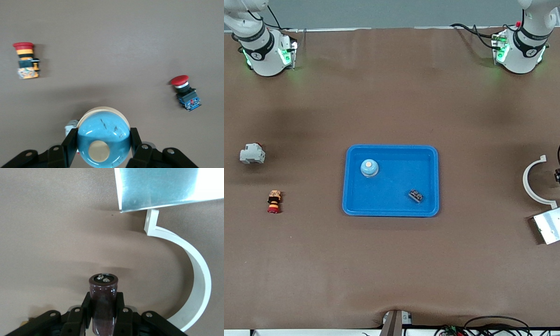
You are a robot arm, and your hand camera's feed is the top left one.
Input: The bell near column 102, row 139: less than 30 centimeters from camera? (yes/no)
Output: Yes.
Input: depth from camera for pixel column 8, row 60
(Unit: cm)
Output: 31.5 centimeters.
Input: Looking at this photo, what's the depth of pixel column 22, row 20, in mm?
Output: 305 millimeters.
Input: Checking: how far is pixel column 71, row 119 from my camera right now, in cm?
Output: 33.5 centimeters.
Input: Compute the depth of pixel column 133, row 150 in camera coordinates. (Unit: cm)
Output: 12.5 centimeters.
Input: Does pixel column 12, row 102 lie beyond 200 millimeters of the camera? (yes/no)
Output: Yes.
